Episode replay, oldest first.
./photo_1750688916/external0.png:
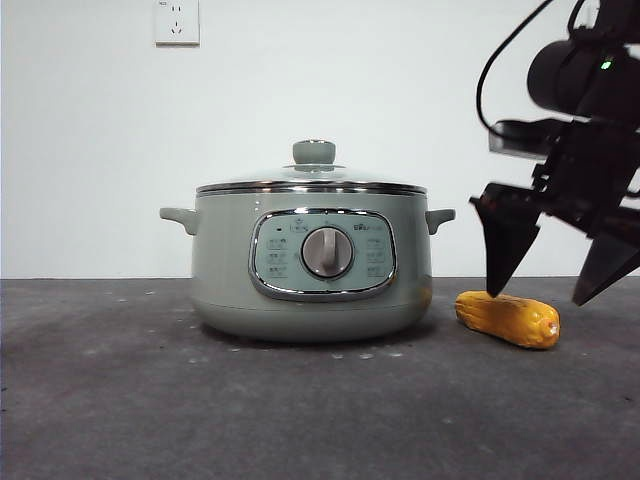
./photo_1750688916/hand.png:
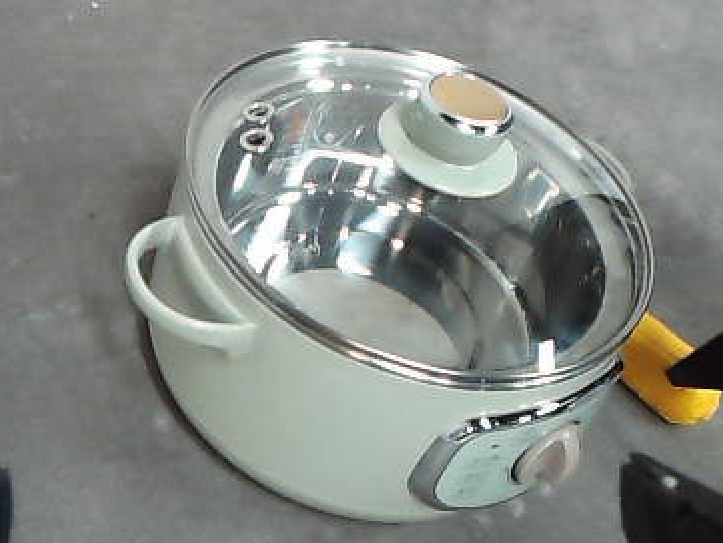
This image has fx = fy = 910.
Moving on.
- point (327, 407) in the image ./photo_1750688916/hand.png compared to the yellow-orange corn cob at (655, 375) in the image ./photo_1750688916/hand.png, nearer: point (327, 407) in the image ./photo_1750688916/hand.png
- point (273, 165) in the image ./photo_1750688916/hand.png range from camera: 49.6 centimetres
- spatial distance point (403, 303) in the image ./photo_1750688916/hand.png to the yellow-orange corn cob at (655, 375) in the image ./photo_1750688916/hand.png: 16.4 centimetres
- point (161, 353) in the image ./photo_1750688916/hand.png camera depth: 46.5 centimetres
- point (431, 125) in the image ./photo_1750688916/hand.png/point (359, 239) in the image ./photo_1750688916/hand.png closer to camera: point (431, 125) in the image ./photo_1750688916/hand.png
